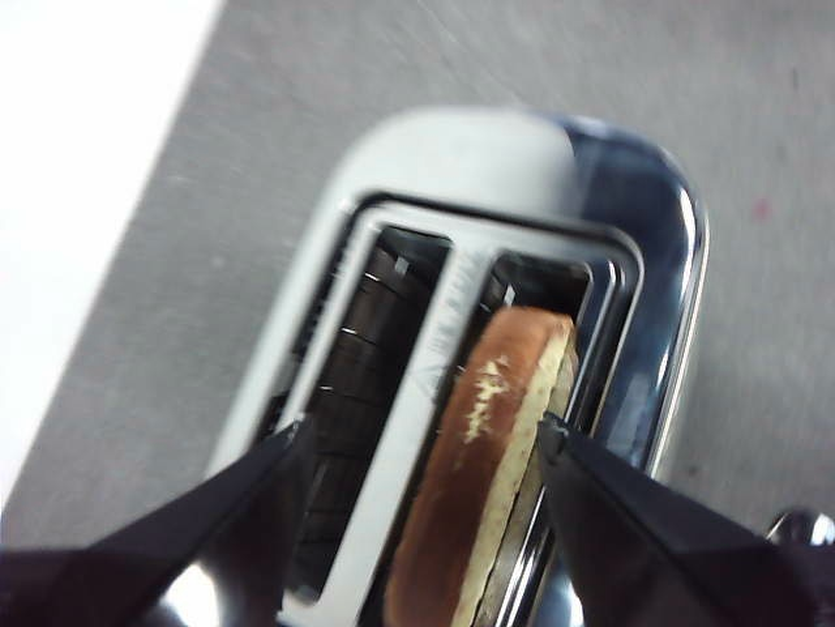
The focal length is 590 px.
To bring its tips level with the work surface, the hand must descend 0.250 m.
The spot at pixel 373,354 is 0.143 m above the work surface.
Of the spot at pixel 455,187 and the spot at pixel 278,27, the spot at pixel 278,27 is lower.
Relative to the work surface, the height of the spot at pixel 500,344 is 0.220 m.
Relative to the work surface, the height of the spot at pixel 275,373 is 0.177 m.
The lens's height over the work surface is 0.374 m.
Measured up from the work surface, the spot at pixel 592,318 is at 0.179 m.
